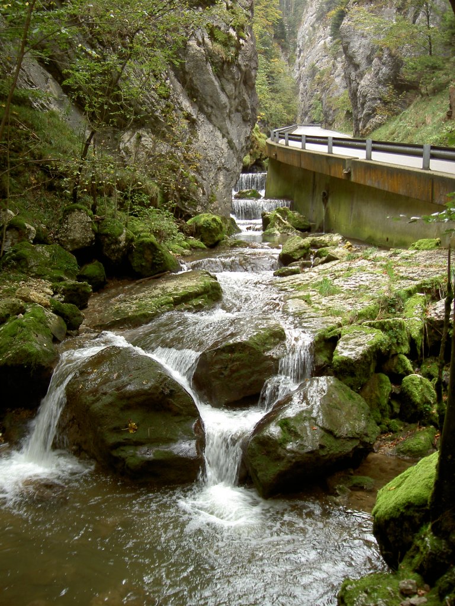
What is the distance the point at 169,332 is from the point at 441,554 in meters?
6.36

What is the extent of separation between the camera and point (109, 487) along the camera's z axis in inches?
217

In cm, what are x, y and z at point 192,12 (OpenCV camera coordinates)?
(-104, -870, 1328)

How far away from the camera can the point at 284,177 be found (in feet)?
75.9

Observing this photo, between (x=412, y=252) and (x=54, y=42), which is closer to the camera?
(x=54, y=42)

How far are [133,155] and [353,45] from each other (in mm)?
28547

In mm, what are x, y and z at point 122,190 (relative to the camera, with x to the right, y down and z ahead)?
(-3340, -3585, 14086)

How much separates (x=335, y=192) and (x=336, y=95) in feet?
125

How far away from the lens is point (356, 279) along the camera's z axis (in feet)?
31.8

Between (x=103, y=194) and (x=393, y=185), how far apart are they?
27.0 ft

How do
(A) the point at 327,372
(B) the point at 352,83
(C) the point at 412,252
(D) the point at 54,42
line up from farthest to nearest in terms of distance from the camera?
(B) the point at 352,83 > (C) the point at 412,252 > (D) the point at 54,42 > (A) the point at 327,372

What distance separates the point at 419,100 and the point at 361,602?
3091 centimetres

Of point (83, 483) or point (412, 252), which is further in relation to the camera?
point (412, 252)

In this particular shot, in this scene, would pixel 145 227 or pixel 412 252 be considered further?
pixel 145 227

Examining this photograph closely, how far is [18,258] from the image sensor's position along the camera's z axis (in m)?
9.42

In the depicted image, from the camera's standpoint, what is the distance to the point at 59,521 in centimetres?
491

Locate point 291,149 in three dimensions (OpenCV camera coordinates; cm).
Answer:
(280, -670, 1931)

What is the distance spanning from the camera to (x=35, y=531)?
473 cm

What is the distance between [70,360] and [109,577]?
3973 mm

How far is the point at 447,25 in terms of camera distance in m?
22.4

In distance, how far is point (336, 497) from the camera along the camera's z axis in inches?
204

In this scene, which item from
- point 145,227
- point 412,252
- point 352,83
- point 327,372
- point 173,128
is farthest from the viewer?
point 352,83

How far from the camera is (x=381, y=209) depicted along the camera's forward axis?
13.5 metres
